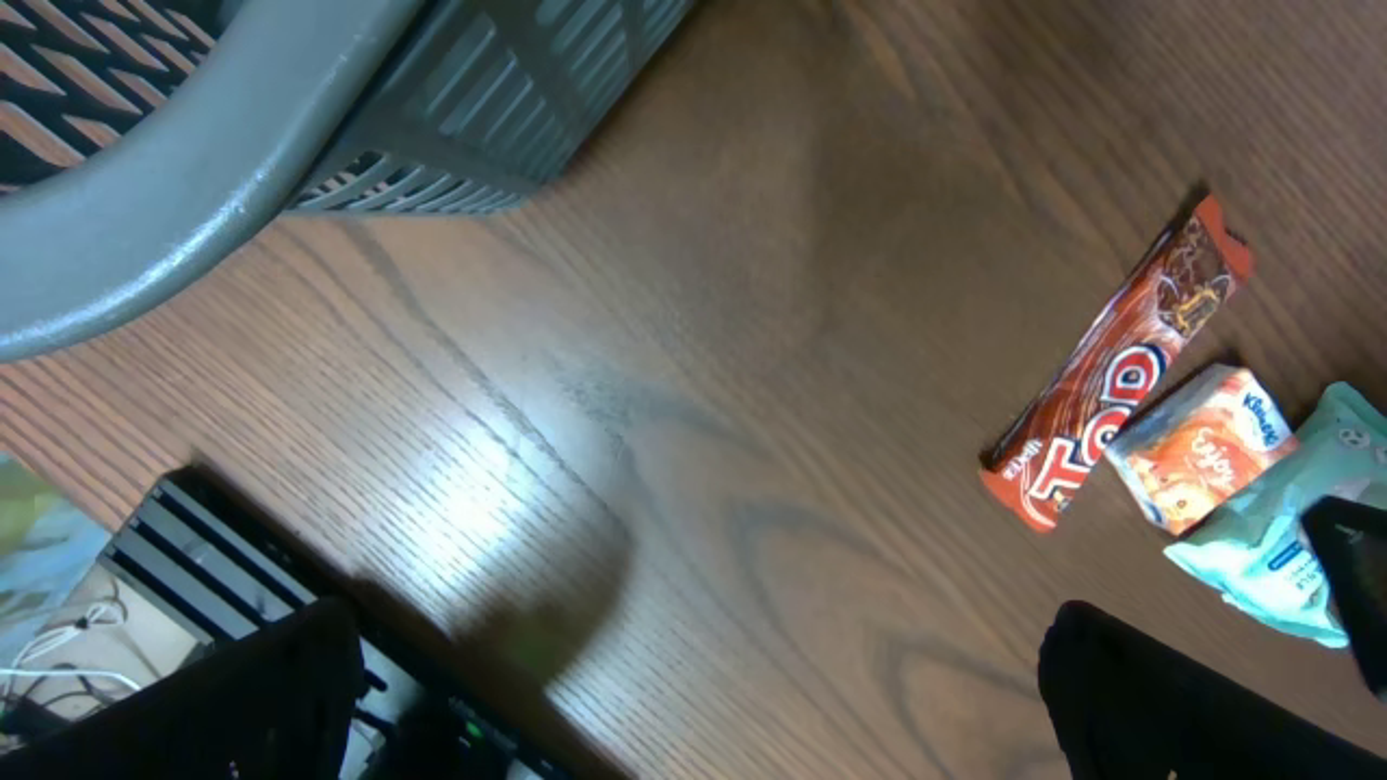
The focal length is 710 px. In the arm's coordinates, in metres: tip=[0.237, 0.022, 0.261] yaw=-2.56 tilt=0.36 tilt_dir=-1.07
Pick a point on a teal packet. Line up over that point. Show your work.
Teal packet: pixel (1245, 553)
Going straight down, the gripper lands at: (682, 404)
Gap right in the picture ≈ 0.274 m
Gap up in the picture ≈ -0.067 m
Picture right, in the arm's axes = (cos(yaw), sin(yaw)) = (cos(-2.56), sin(-2.56)) = (-0.836, -0.549)
Picture up, in the arm's axes = (-sin(yaw), cos(yaw)) = (0.549, -0.836)
Move = gap right * picture right + gap up * picture up = 0.274 * (-0.836, -0.549) + (-0.067) * (0.549, -0.836) = (-0.266, -0.094) m
New position = tip + move = (0.237, 0.022) + (-0.266, -0.094) = (-0.029, -0.072) m
Distance to move = sqrt((-0.266)^2 + (-0.094)^2) = 0.282 m
Lined up before the move (within 0.02 m)? 0.282 >= 0.02, so no
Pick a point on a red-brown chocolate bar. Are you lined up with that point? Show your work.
Red-brown chocolate bar: pixel (1193, 271)
Going straight down, the gripper lands at: (682, 404)
Gap right in the picture ≈ 0.246 m
Gap up in the picture ≈ 0.070 m
Picture right, in the arm's axes = (cos(yaw), sin(yaw)) = (cos(-2.56), sin(-2.56)) = (-0.836, -0.549)
Picture up, in the arm's axes = (-sin(yaw), cos(yaw)) = (0.549, -0.836)
Move = gap right * picture right + gap up * picture up = 0.246 * (-0.836, -0.549) + 0.070 * (0.549, -0.836) = (-0.167, -0.194) m
New position = tip + move = (0.237, 0.022) + (-0.167, -0.194) = (0.070, -0.172) m
Distance to move = sqrt((-0.167)^2 + (-0.194)^2) = 0.256 m
Lined up (within 0.02 m)? 0.256 >= 0.02, so no
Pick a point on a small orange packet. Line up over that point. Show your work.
Small orange packet: pixel (1193, 453)
Going straight down, the gripper lands at: (682, 404)
Gap right in the picture ≈ 0.244 m
Gap up in the picture ≈ -0.018 m
Picture right, in the arm's axes = (cos(yaw), sin(yaw)) = (cos(-2.56), sin(-2.56)) = (-0.836, -0.549)
Picture up, in the arm's axes = (-sin(yaw), cos(yaw)) = (0.549, -0.836)
Move = gap right * picture right + gap up * picture up = 0.244 * (-0.836, -0.549) + (-0.018) * (0.549, -0.836) = (-0.214, -0.119) m
New position = tip + move = (0.237, 0.022) + (-0.214, -0.119) = (0.023, -0.097) m
Distance to move = sqrt((-0.214)^2 + (-0.119)^2) = 0.245 m
Lined up before the move (within 0.02 m)? 0.245 >= 0.02, so no
